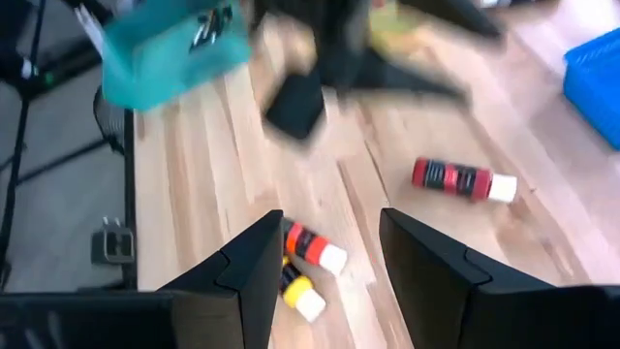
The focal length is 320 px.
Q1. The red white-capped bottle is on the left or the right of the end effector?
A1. right

